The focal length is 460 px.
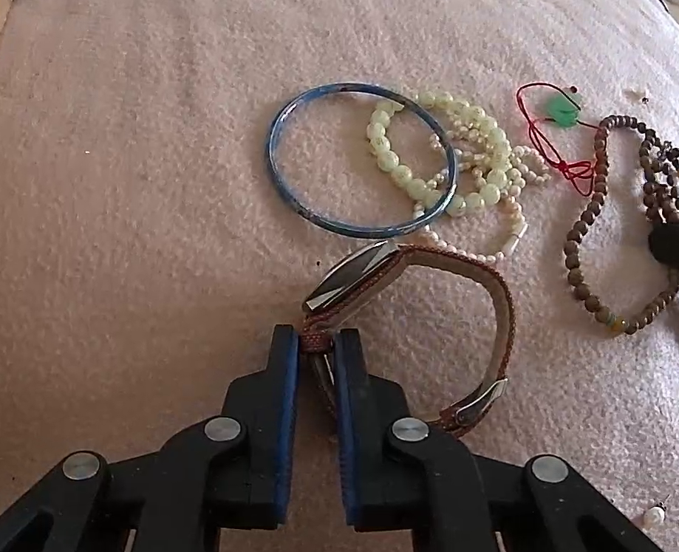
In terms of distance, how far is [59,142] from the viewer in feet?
0.444

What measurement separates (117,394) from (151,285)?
34mm

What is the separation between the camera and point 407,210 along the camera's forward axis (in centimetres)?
15.5

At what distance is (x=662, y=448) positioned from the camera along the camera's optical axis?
0.140 metres

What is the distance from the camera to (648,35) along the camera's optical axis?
0.934 ft

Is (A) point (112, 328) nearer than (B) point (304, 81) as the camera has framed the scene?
Yes

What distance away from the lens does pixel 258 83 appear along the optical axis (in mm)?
164

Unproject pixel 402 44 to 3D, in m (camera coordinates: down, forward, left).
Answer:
(-0.108, 0.193, -0.031)

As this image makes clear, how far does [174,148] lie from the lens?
0.144 meters

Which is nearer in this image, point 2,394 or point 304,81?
point 2,394

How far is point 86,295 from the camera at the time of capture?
0.391ft

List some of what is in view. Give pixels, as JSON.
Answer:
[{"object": "blue bangle", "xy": [361, 159]}, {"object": "brown watch", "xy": [467, 292]}]

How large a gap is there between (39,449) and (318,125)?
0.143 meters

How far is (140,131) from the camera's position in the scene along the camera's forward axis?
145 mm

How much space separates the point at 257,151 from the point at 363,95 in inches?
2.11

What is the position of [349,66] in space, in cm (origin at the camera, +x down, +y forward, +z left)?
(-8.8, 17.9, -0.5)

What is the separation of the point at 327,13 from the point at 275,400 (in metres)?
0.181

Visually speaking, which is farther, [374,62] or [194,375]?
[374,62]
